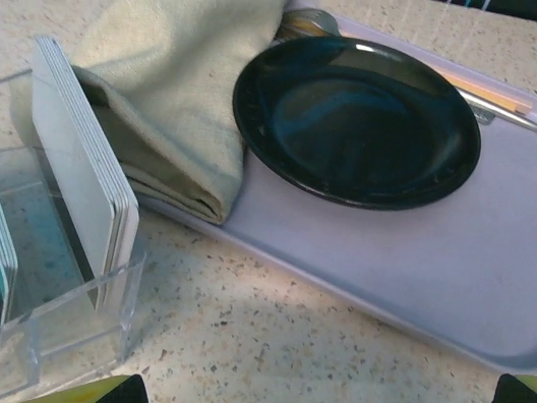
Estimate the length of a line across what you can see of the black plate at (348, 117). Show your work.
Real size ~ 14.6 cm
Edge pixels: (236, 82), (476, 162)
Size in the image = sqrt((476 - 236)**2 + (162 - 82)**2) = 253 px
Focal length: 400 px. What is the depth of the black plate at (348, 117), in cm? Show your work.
Distance = focal length * real size / size in the image = 400 * 14.6 / 253 = 23.1 cm
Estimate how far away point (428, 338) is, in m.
0.18
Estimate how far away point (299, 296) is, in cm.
19.1
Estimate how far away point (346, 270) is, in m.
0.20
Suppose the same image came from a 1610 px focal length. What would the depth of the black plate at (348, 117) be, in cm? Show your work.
Distance = focal length * real size / size in the image = 1610 * 14.6 / 253 = 92.9 cm
